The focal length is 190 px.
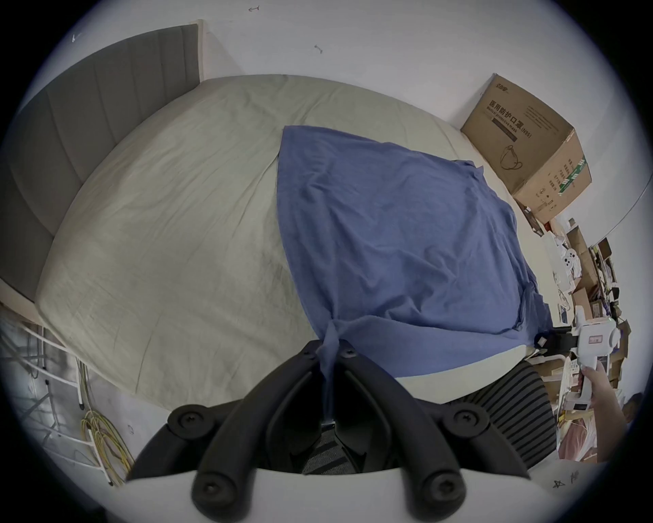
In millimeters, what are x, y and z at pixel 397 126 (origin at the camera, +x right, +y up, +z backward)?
(221, 427, -483)

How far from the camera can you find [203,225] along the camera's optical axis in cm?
20.7

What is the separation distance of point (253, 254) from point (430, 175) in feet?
1.30

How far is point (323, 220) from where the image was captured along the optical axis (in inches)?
9.29

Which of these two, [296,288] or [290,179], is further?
[290,179]

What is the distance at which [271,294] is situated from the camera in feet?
0.62

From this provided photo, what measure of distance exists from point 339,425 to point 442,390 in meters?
0.19

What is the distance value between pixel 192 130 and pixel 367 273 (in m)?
0.47

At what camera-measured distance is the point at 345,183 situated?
0.926 feet

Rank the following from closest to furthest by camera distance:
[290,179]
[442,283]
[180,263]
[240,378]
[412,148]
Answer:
1. [240,378]
2. [180,263]
3. [442,283]
4. [290,179]
5. [412,148]

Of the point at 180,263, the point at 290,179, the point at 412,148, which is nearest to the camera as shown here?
the point at 180,263

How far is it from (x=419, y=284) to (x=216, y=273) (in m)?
0.24

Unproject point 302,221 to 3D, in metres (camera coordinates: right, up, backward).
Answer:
(-0.030, 0.051, -0.233)

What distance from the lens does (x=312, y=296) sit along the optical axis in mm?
195

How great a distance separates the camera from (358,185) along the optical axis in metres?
0.29

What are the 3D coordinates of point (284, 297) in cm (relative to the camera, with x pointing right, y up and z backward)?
(-4.4, -3.5, -19.2)

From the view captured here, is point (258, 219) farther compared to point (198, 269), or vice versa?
point (258, 219)

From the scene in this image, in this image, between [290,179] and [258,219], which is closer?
[258,219]

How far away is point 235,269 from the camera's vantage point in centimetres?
19.3

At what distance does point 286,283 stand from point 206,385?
0.14 metres

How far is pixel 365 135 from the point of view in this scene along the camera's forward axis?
1.274 ft

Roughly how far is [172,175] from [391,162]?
41.0cm

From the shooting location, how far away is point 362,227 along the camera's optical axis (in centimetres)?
24.8
